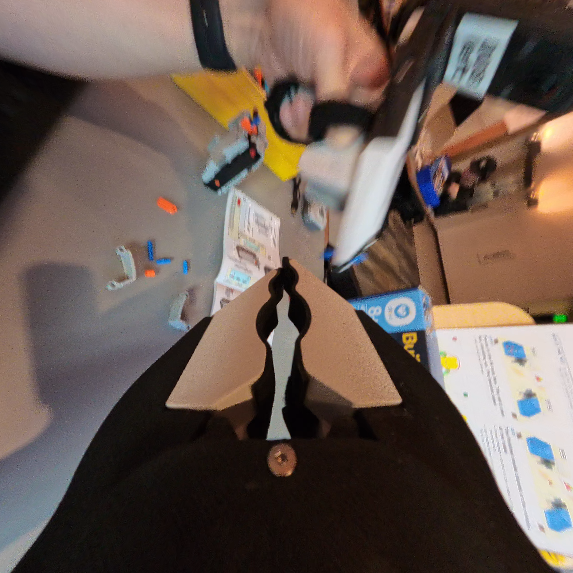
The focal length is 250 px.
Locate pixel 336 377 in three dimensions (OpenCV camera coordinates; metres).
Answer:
(0.015, 0.026, 0.071)

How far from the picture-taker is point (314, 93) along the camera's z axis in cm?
17.3

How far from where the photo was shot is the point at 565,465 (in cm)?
32.7

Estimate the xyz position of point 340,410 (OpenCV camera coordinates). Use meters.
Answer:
(0.014, 0.033, 0.064)

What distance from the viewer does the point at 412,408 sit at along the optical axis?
63 millimetres

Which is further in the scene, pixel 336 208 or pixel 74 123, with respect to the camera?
pixel 74 123

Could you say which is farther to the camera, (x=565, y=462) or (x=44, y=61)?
(x=565, y=462)

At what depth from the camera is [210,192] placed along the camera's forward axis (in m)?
0.39

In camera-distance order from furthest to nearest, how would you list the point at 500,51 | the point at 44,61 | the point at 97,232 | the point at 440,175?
the point at 440,175 > the point at 97,232 > the point at 44,61 > the point at 500,51

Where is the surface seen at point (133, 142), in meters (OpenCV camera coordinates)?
(-0.193, -0.181, 0.313)

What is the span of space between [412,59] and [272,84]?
0.10 metres

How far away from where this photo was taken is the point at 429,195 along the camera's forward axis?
6.941 ft

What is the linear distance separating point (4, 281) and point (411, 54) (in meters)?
0.32

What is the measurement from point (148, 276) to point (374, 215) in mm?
263

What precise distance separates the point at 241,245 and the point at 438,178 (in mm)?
2374

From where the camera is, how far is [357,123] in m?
0.14

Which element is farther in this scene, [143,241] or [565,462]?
[565,462]

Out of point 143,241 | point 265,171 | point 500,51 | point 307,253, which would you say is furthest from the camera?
point 307,253

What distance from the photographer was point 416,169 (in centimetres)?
218.9

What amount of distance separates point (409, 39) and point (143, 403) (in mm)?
190

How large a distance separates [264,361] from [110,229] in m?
0.28

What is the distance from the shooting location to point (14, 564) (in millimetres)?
179

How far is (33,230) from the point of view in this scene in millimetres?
225
